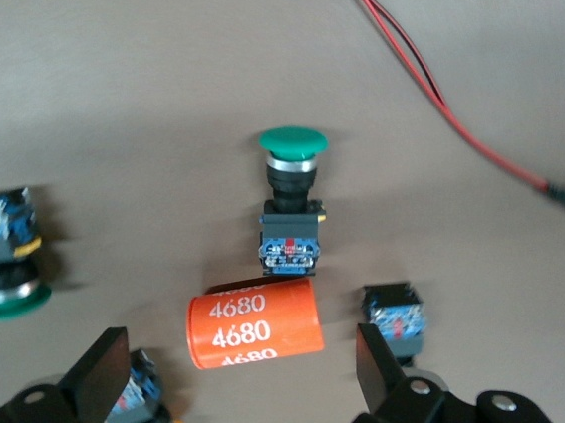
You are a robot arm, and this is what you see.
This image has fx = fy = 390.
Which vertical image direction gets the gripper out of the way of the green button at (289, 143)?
down
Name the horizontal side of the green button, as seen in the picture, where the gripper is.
left
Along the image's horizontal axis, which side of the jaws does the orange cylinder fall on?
right
